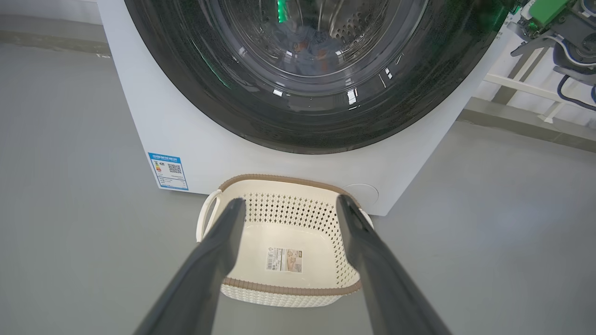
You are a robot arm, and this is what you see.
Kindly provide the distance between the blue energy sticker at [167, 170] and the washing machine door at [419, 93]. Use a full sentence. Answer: The actual distance between the blue energy sticker at [167, 170] and the washing machine door at [419, 93] is close to 50.6 cm.
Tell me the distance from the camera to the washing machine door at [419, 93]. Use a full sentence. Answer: The washing machine door at [419, 93] sits 32.3 cm from the camera.
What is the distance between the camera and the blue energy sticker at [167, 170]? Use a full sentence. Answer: Seen from the camera, the blue energy sticker at [167, 170] lies at a depth of 49.6 cm.
